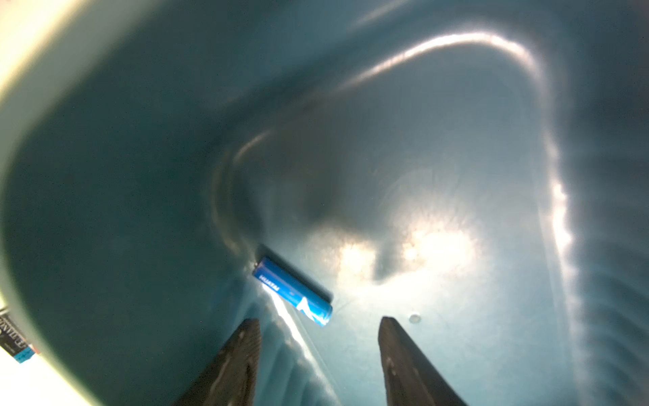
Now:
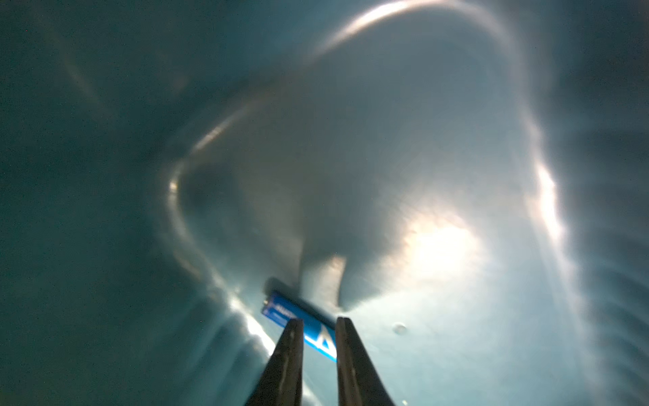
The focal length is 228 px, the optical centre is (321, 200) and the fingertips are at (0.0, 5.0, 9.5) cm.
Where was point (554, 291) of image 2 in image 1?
[555, 293]
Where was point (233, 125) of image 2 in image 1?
[276, 127]
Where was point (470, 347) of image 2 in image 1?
[475, 339]
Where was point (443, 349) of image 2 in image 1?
[451, 339]
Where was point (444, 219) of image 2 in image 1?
[463, 223]
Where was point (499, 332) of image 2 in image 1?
[503, 327]
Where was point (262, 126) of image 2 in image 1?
[301, 129]
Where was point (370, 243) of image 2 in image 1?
[391, 237]
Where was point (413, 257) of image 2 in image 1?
[431, 253]
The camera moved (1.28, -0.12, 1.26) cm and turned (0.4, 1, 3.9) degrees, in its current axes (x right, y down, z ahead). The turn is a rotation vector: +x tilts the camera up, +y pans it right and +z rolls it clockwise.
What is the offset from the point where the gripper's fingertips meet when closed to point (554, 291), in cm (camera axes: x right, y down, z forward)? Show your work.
In image 1: (555, 293)
Lens distortion: small
Corrected for the turn = (555, 293) rotated by (-0.4, -1, -3.9) degrees = (553, 277)
Parallax in y = 277 - 291 = -14 px
Pixels from centre = 277 - 200 = 77 px
Depth = (focal length × move down - pixels from centre × move ahead) / parallax = (228 × (-0.12) - 77 × 1.26) / (-14) = (-27.36 - 97.02) / (-14) = -124.38 / (-14) = 8.9 cm
Right of the camera ≈ 9.1 cm
Down from the camera ≈ 3.3 cm
Offset = (right, down, depth) - fingertips = (9.1, 3.3, 8.9) - (0.0, 5.0, 9.5) = (9.1, -1.7, -0.6) cm
Between the fingers? no
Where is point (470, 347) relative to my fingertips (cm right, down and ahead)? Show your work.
In image 1: (475, 339)
Lens distortion: small
Corrected for the turn = (475, 339) rotated by (-0.4, -1, -3.9) degrees = (479, 329)
Parallax in y = 329 - 347 = -18 px
Pixels from centre = 329 - 200 = 129 px
Depth = (focal length × move down - pixels from centre × move ahead) / parallax = (228 × (-0.12) - 129 × 1.26) / (-18) = (-27.36 - 162.54) / (-18) = -189.9 / (-18) = 10.6 cm
Right of the camera ≈ 6.9 cm
Down from the camera ≈ 6.4 cm
Offset = (right, down, depth) - fingertips = (6.9, 6.4, 10.6) - (0.0, 5.0, 9.5) = (6.9, 1.4, 1.1) cm
Between the fingers? no
